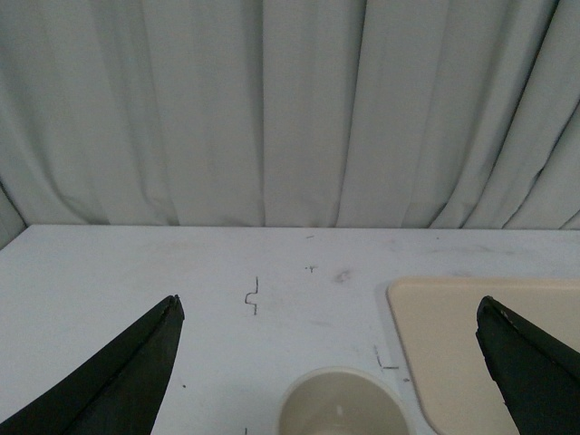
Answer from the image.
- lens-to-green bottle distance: no green bottle visible
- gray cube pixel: not visible
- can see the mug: yes
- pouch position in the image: not visible
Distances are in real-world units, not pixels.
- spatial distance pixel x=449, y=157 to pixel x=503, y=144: 7.5 cm
